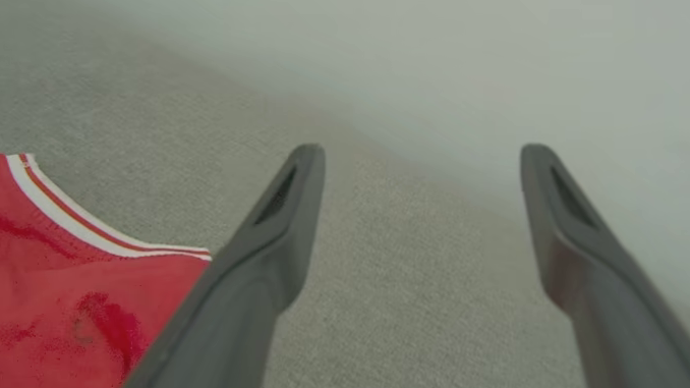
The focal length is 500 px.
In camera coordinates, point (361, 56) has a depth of 62.6 centimetres.
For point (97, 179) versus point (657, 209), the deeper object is point (657, 209).
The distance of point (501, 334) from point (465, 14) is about 35.9 centimetres.
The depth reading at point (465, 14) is 53.5 centimetres.
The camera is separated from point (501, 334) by 33.8 centimetres.
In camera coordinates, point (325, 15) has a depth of 62.2 centimetres.
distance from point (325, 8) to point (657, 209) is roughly 47.5 centimetres
